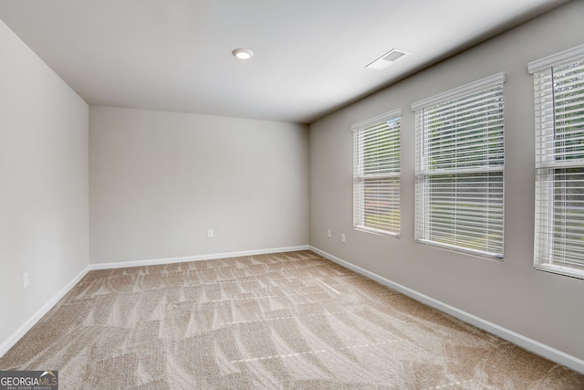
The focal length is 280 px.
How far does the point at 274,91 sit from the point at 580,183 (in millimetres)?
3052

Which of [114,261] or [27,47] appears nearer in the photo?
[27,47]

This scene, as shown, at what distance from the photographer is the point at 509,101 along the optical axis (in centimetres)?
222

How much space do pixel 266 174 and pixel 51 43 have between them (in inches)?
132

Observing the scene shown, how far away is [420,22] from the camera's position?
2123mm

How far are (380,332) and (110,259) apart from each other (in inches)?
157

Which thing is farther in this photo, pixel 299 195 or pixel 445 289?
pixel 299 195

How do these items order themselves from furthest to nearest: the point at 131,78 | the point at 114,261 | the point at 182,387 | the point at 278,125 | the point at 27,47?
the point at 278,125 > the point at 114,261 > the point at 131,78 > the point at 27,47 > the point at 182,387

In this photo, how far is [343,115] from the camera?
4.41m

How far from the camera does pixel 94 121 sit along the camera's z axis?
422 centimetres

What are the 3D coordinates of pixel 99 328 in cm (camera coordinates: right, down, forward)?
(-168, 116, 248)

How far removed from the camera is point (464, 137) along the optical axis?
8.51ft

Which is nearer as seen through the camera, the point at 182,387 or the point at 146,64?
the point at 182,387

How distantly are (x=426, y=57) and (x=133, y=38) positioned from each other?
261 cm

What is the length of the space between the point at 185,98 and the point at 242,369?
3385 mm

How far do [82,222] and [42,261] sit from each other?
4.33ft

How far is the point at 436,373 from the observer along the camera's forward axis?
1.88 metres

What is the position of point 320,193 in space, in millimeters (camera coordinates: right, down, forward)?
(519, -33, 5133)

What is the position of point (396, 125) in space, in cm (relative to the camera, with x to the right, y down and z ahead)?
(125, -83, 339)

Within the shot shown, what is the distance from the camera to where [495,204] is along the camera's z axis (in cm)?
234

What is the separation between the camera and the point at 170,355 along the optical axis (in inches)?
81.4

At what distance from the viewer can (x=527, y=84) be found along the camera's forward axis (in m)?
2.12

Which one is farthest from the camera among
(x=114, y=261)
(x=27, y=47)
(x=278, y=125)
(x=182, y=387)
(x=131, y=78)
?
(x=278, y=125)
